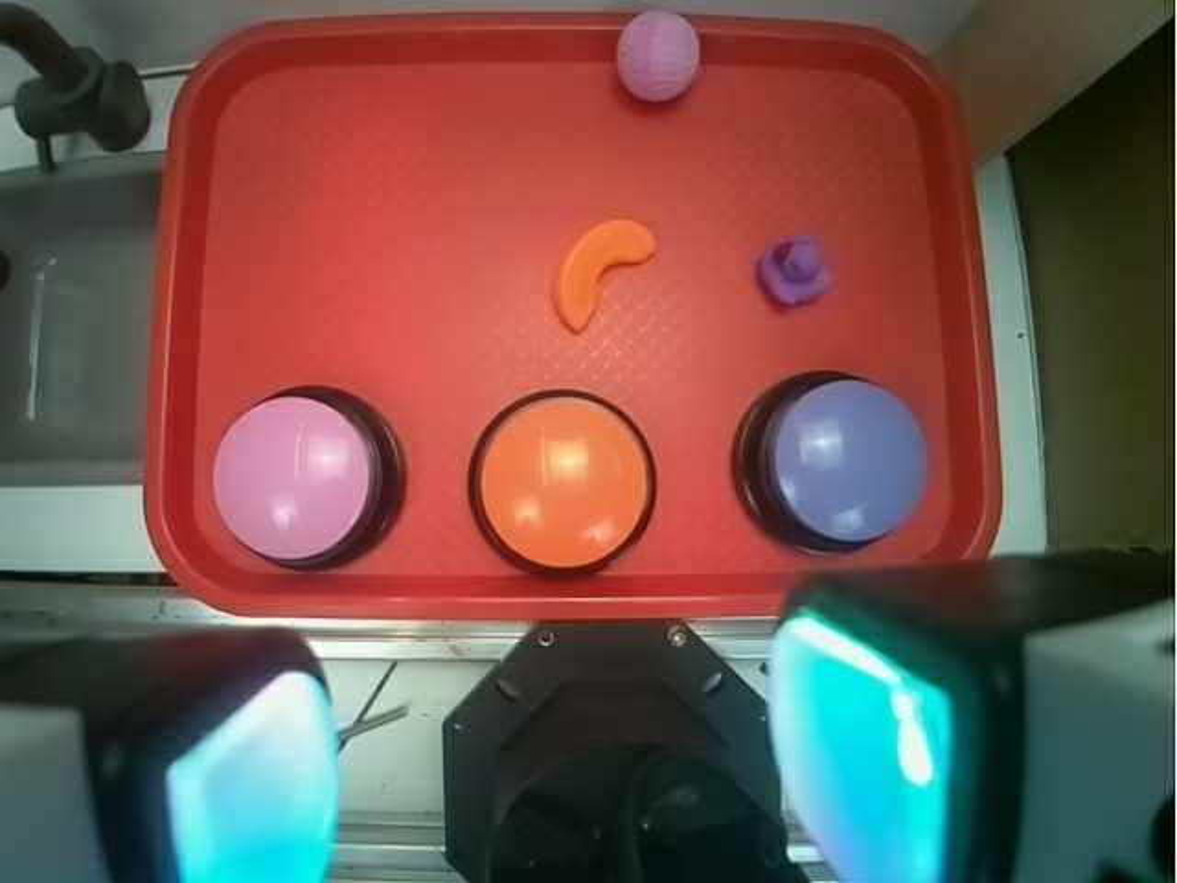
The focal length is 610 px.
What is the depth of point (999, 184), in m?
0.314
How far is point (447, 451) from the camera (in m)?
0.291
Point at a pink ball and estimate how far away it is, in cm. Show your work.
Location: (657, 52)
Opposite edges: (617, 57), (699, 57)
Size in pixels = 699 - 617 = 82 px
Physical size ≈ 4.1 cm
Depth = focal length × physical size / size in pixels = 610 × 4.1 / 82 = 30.5 cm
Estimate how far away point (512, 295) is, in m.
0.297
